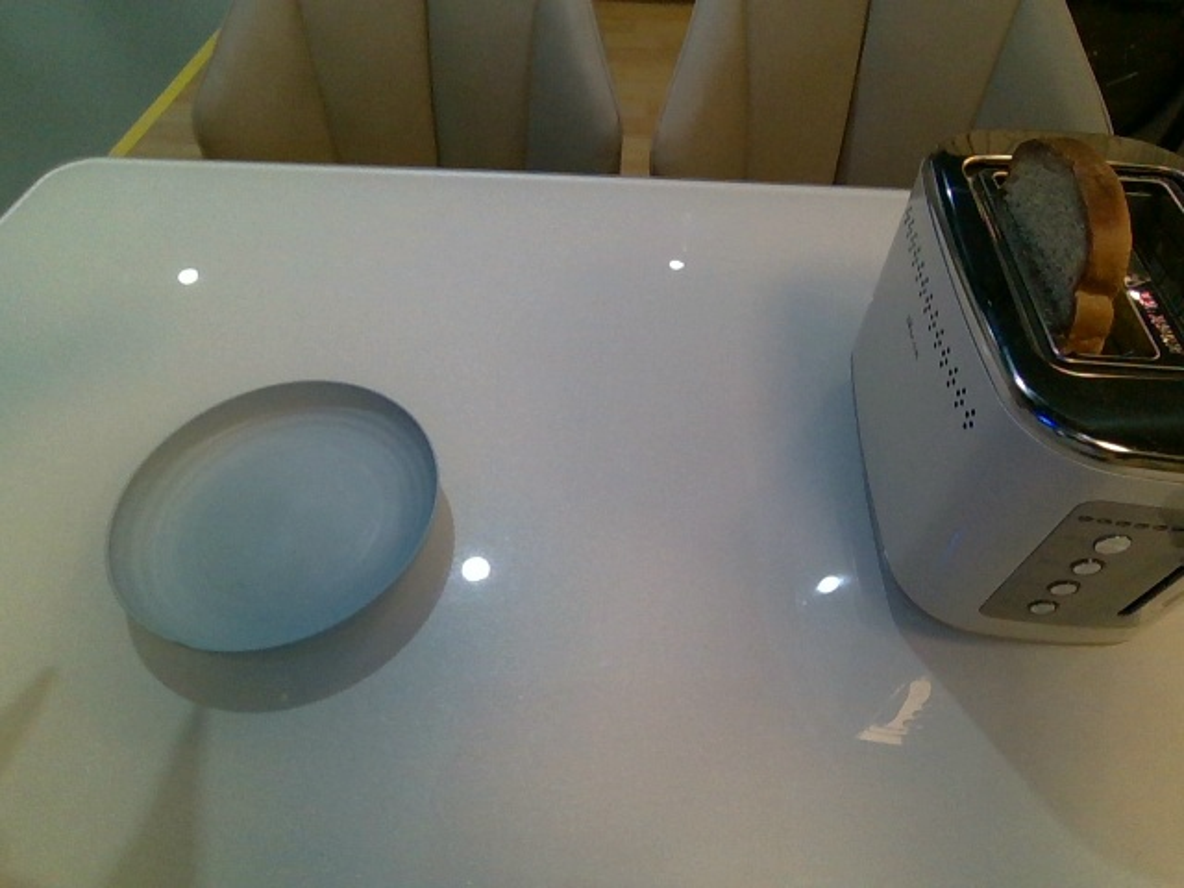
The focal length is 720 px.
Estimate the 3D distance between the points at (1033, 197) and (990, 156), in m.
0.06
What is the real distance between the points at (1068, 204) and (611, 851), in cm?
37.5
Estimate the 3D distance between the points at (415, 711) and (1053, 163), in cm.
42.8
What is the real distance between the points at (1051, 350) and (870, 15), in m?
0.68
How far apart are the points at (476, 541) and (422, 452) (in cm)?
7.4
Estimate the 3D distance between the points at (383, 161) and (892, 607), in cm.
83.2
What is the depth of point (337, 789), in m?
0.38
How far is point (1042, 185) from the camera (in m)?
0.34
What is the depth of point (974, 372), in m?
0.33
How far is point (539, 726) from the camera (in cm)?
40.6
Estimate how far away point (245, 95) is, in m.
0.84
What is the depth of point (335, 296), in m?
0.67
